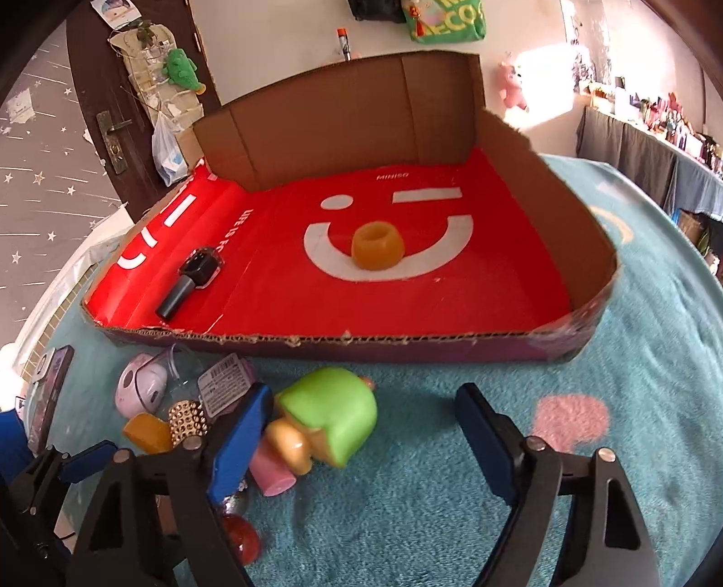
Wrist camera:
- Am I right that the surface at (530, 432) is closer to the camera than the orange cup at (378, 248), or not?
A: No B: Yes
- B
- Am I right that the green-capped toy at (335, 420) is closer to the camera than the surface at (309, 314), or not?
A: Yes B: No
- A
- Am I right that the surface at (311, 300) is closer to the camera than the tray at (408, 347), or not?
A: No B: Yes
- A
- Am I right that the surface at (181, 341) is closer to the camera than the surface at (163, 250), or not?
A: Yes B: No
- A
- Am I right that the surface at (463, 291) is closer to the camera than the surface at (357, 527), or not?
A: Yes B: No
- B
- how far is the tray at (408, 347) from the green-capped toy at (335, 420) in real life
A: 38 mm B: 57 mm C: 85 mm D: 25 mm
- A
